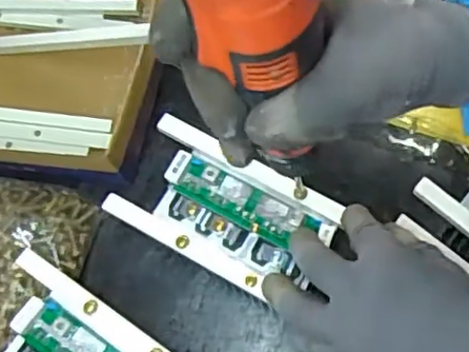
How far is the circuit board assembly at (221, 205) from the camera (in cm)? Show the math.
Edges: (157, 128), (338, 225)
Physical size ≈ 14.1 cm
Apparent size = √((338 - 157)² + (225 - 128)²) = 205 px
Focal length ≈ 660 px
Distance = focal length · physical size / apparent size = 660 · 14.1 / 205 = 45.4 cm
